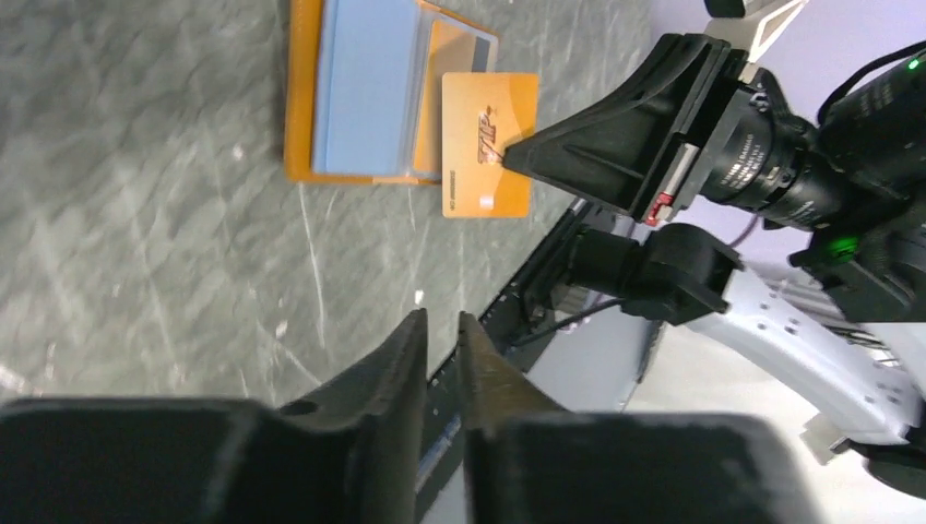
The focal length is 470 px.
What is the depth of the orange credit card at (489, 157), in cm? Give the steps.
Actual span ≈ 8.6 cm
Edges: (489, 72), (489, 217)
Apparent span = 217 − 72 = 145 px
Distance = focal length × actual span / apparent span = 470 × 8.6 / 145 = 27.9 cm
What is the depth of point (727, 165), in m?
0.261
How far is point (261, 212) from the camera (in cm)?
22.7
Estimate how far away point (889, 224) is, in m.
0.265
